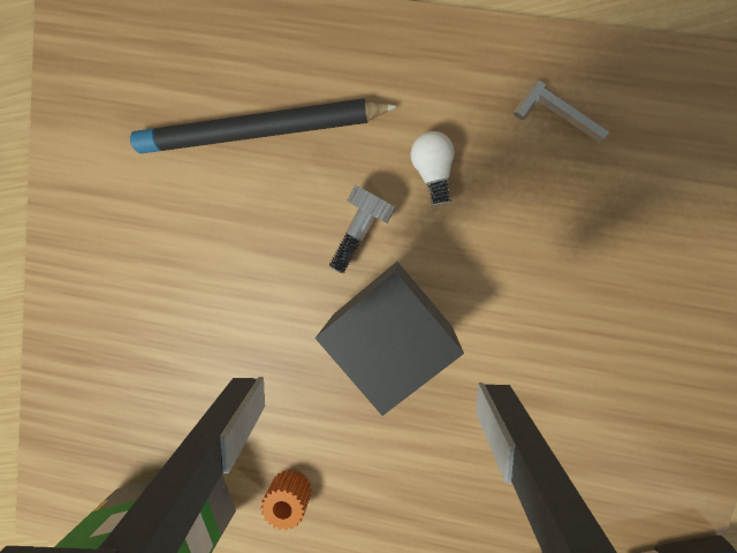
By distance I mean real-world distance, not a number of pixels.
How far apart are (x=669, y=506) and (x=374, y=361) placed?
195 millimetres

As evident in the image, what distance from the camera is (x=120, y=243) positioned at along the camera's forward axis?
0.780 feet

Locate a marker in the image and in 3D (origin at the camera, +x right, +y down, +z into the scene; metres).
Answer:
(257, 126), at (-0.057, -0.077, 0.210)

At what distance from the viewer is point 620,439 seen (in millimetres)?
227

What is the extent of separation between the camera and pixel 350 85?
0.215 meters

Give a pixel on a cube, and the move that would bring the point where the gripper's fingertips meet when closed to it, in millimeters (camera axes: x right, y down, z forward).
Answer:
(389, 339), offset (9, -10, 49)

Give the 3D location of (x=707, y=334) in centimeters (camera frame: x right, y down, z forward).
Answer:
(17.8, 3.1, 21.6)

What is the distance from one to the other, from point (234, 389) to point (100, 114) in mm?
196

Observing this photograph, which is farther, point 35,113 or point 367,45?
point 35,113

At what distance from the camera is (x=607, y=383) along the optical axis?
224mm

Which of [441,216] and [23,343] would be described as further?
[23,343]

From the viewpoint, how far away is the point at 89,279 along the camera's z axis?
0.243 m

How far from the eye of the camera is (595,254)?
8.47 inches

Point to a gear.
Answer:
(289,492)

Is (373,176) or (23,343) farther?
(23,343)

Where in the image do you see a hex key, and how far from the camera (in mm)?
(560, 110), 202 mm

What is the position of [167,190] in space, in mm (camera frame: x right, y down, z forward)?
(-113, -48, 231)

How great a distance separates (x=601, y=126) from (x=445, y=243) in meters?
0.095

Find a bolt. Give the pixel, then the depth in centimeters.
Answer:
[359,225], 20.7 centimeters

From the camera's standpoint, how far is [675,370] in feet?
0.720

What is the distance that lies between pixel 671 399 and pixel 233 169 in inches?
10.62

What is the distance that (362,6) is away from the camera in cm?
20.9

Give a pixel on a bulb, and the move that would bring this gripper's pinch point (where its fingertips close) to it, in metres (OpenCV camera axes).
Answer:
(434, 164), offset (0.031, -0.092, 0.064)
